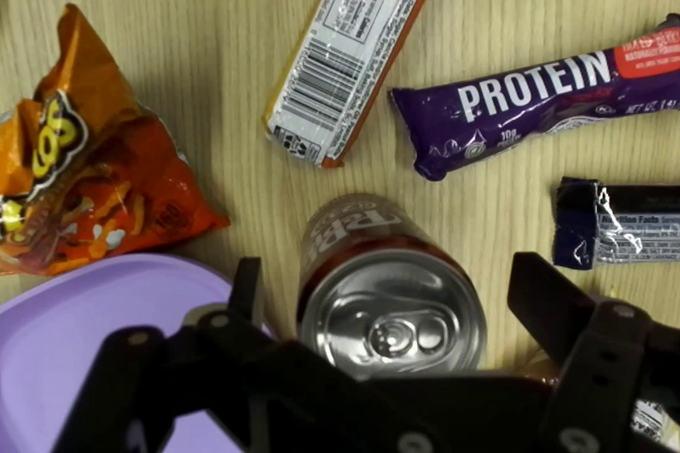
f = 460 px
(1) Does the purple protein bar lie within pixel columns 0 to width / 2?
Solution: no
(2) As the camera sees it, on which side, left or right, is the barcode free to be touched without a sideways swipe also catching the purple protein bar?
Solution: left
